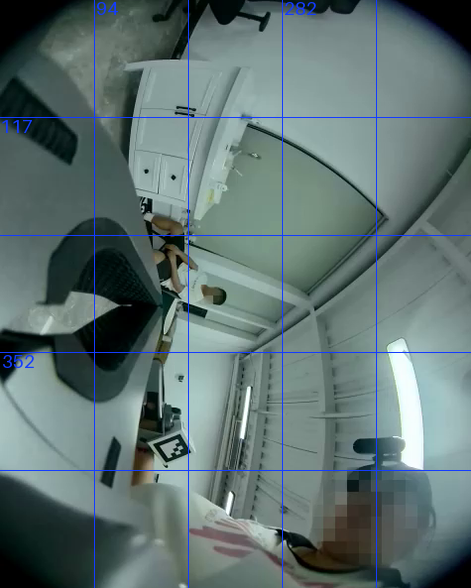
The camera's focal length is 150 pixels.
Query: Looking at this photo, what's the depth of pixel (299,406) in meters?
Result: 1.96 metres.
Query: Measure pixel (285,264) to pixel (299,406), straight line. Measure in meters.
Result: 2.27 metres.
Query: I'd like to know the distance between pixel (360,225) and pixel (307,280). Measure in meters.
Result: 1.07 metres.
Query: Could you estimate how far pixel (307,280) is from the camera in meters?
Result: 2.19 metres.
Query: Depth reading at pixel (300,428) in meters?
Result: 1.68 metres.
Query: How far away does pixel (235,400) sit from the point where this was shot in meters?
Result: 3.72 metres.
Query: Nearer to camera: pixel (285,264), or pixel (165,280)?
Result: Pixel (165,280).
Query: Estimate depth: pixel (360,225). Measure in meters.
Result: 1.39 metres.
